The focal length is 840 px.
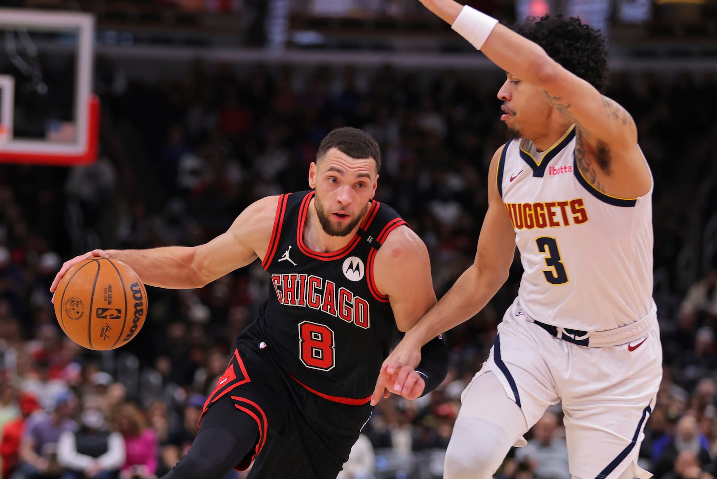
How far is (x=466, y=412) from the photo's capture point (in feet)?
13.2

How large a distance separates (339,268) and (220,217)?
10.7 metres

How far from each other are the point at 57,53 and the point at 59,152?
4.68 ft

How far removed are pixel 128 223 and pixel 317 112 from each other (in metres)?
4.46

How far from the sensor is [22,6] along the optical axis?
14.4 meters

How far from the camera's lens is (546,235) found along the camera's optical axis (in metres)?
4.04

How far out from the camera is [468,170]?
642 inches

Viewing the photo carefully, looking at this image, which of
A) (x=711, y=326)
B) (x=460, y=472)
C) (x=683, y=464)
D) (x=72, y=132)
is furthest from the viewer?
(x=711, y=326)

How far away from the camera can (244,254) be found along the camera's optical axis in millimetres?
5027

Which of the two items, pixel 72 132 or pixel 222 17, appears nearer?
pixel 72 132

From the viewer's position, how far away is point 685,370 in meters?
12.3

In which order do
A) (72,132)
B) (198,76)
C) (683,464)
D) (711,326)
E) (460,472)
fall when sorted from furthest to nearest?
1. (198,76)
2. (711,326)
3. (72,132)
4. (683,464)
5. (460,472)

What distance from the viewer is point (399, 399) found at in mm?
11461

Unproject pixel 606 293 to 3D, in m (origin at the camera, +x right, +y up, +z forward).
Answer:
(1.18, -0.26, 3.99)

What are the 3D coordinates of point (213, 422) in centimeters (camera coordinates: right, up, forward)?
(-77, -97, 445)

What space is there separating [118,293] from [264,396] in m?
1.02

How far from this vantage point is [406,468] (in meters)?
10.1

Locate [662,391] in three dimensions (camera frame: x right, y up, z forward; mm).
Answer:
(4017, -2013, 11109)

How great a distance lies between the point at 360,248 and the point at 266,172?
38.7 ft

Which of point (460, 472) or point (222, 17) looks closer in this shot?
point (460, 472)

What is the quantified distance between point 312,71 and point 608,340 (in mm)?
15692

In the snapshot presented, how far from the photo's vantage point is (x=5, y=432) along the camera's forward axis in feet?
33.4

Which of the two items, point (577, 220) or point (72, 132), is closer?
point (577, 220)
